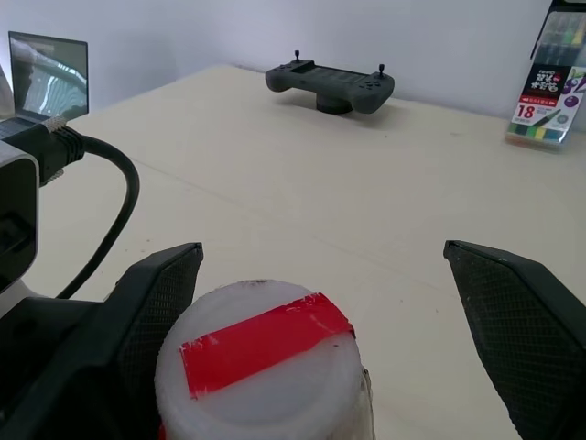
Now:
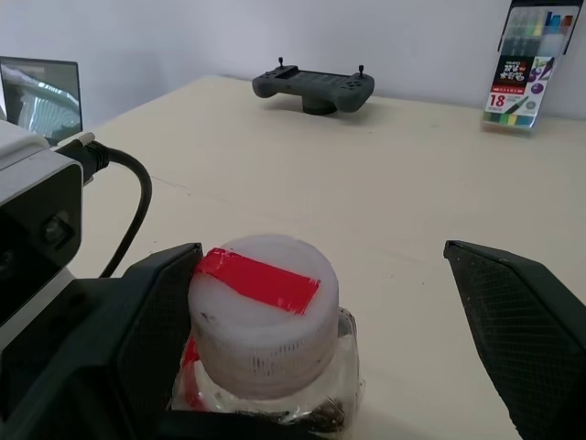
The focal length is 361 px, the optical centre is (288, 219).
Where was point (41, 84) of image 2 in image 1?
[52, 62]
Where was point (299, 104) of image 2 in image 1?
[313, 102]
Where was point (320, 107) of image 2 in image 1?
[334, 106]
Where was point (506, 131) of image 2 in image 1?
[533, 145]
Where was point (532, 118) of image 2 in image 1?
[562, 133]
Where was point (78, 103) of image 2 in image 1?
[86, 83]
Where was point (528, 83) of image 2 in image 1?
[562, 95]
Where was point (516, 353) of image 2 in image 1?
on the gripper
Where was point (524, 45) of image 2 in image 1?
[560, 53]
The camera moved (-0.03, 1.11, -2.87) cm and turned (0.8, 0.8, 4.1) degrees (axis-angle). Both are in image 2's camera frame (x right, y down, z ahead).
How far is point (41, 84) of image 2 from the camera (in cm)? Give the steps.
Same point in image 1: (52, 62)
Lens distortion: small
With the camera's turn undone = (52, 62) rotated by (-0.8, -0.8, -4.1) degrees = (36, 84)
Shift in x = 36 − 41 = -5 px, too small to triangulate
Depth ≈ 93.4 cm
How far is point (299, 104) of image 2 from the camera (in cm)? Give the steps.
Same point in image 1: (313, 102)
Lens distortion: small
With the camera's turn undone = (313, 102) rotated by (-0.8, -0.8, -4.1) degrees = (300, 106)
Shift in y = 106 − 104 = 2 px, too small to triangulate
Depth ≈ 66.5 cm
